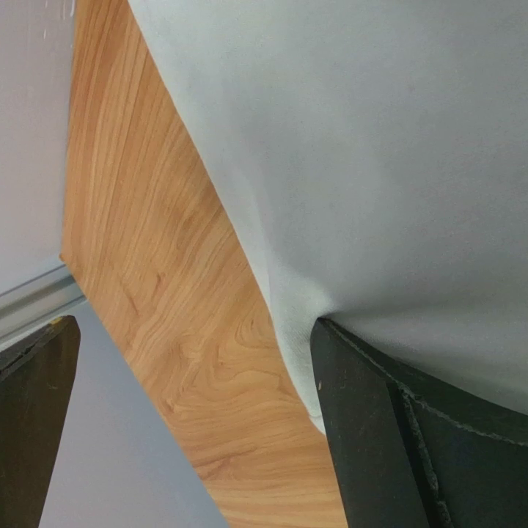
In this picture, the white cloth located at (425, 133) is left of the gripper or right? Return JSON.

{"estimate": "right"}

